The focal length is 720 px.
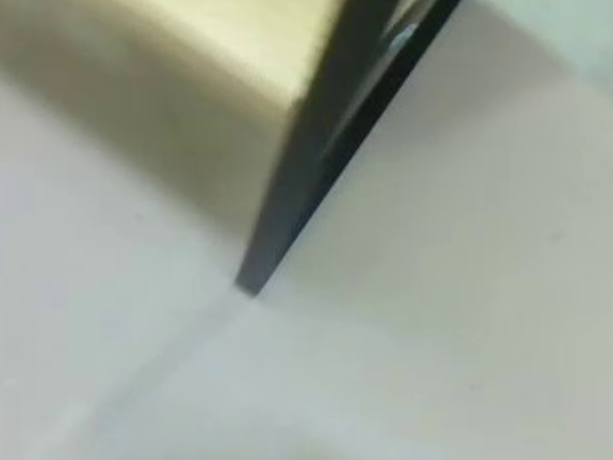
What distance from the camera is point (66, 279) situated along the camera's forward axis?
294mm

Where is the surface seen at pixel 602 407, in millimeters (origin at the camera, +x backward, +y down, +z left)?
(-320, 82, -144)

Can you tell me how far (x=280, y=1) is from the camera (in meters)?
0.160

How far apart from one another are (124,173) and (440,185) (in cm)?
14.6

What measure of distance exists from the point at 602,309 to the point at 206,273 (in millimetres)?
193

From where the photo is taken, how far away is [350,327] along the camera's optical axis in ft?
1.015

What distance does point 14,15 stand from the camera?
12.78 inches

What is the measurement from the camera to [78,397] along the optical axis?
0.281 m

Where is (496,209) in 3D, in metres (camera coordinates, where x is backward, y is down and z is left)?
(-0.338, -0.011, -0.091)

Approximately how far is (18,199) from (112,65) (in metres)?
0.078

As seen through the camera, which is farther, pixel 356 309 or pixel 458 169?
pixel 458 169

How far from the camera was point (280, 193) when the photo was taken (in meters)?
0.191

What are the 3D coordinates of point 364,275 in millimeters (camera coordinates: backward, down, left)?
(-317, 20, -26)

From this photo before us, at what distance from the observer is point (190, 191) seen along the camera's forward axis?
1.031 feet

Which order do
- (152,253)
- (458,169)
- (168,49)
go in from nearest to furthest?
(168,49) → (152,253) → (458,169)

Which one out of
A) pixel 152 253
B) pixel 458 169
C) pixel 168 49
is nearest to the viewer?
pixel 168 49

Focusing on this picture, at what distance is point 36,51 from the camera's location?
12.64 inches

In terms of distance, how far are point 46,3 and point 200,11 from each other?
0.212m

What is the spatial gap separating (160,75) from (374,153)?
10.6 centimetres

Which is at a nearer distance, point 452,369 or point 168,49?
point 168,49

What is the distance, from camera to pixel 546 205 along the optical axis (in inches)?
13.54

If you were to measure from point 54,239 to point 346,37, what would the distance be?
0.218 metres

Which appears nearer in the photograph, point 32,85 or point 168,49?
point 168,49
